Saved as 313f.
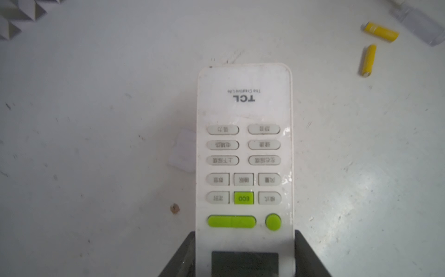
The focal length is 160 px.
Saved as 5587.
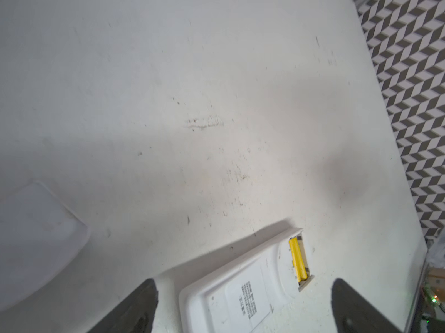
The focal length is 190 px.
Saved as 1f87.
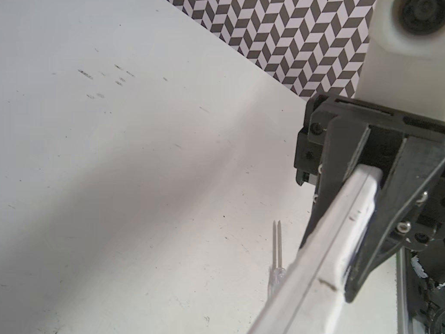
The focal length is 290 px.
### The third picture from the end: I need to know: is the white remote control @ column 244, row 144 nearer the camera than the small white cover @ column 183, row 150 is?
Yes.

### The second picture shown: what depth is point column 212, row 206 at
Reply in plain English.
Depth: 16.3 cm.

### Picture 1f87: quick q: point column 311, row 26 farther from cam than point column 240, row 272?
Yes.

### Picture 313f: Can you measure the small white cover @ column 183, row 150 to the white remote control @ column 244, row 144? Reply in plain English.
Estimated: 13.4 cm.

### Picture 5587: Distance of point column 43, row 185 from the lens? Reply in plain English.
11.4 cm.

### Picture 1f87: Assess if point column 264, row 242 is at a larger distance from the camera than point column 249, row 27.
No.

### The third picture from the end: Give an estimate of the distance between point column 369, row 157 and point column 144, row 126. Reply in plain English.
Roughly 28.7 cm.

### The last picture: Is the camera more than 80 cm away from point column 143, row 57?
No.

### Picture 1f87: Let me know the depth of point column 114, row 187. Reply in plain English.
Roughly 33.7 cm.

